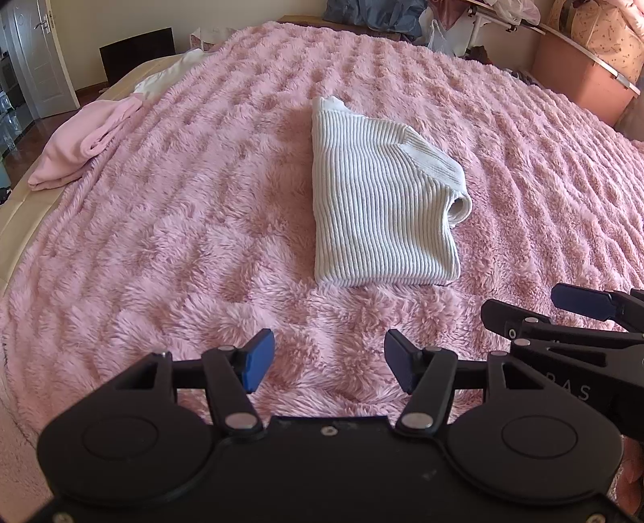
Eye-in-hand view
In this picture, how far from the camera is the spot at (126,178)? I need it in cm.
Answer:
That's 37.6 cm.
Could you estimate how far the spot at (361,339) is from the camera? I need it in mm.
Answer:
Maybe 282 mm.
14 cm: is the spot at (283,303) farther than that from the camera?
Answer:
yep
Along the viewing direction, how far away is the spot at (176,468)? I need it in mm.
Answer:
Depth: 42 mm.
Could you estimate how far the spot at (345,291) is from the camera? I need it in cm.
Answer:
Approximately 31.3 cm.
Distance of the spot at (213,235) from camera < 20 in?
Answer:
yep
